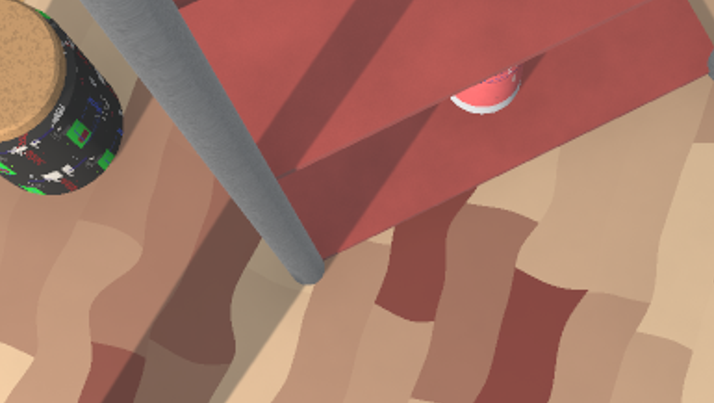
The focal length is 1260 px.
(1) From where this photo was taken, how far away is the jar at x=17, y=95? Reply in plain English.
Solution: Depth: 27 inches.
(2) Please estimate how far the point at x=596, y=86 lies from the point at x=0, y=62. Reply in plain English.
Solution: I get 14 inches.
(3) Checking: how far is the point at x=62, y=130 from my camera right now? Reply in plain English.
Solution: Roughly 28 inches.
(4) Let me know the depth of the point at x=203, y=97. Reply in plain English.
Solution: I'd estimate 17 inches.
